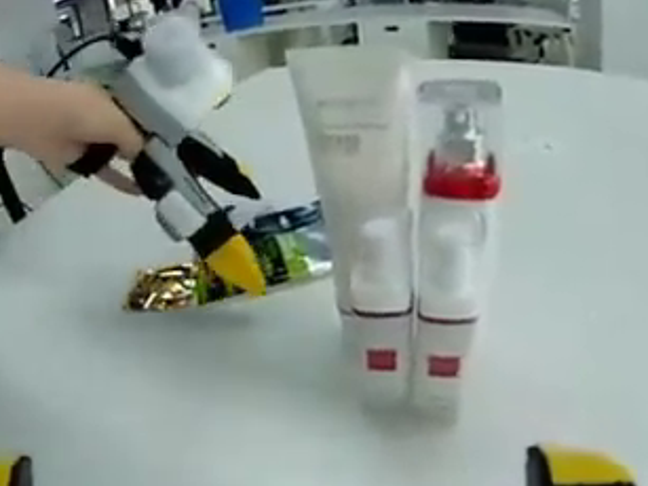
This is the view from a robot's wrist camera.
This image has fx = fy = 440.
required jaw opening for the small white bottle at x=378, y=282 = 25 millimetres
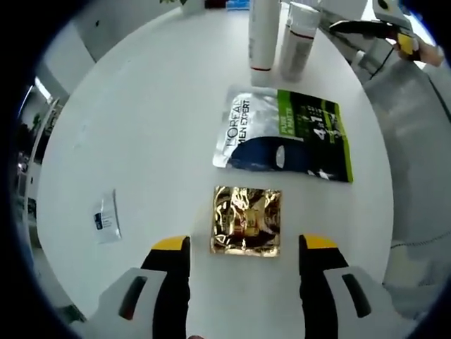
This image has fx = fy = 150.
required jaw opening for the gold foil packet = 62 millimetres
